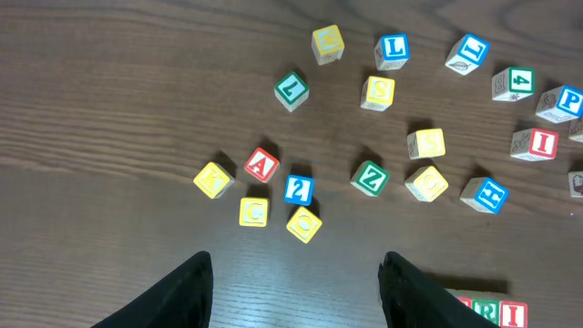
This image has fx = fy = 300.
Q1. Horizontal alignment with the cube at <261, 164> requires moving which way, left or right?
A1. left

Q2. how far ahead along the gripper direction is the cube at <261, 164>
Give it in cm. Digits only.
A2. 22.4

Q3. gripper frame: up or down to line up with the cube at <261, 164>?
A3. down

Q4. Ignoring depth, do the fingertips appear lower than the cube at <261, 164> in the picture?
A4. yes

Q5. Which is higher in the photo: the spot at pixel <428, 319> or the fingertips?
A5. the fingertips

